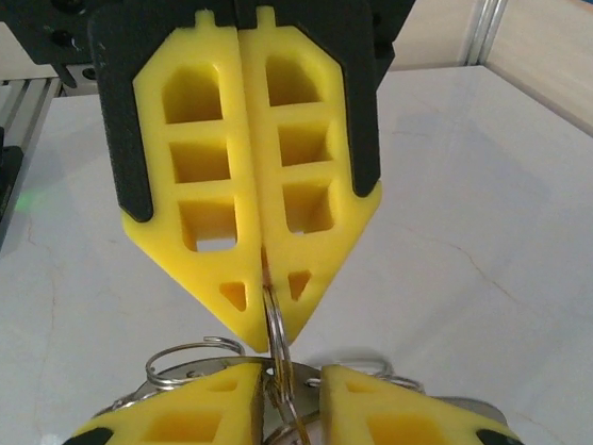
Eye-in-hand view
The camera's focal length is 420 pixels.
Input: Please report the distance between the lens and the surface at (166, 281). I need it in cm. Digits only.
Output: 34.5
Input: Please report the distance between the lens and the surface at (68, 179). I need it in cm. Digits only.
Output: 44.5
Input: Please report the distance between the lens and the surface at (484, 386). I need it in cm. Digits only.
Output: 28.9
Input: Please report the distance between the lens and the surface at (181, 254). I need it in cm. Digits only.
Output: 7.8
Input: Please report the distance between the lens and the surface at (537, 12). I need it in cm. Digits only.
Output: 67.0
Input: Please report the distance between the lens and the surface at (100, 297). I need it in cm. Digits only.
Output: 33.0
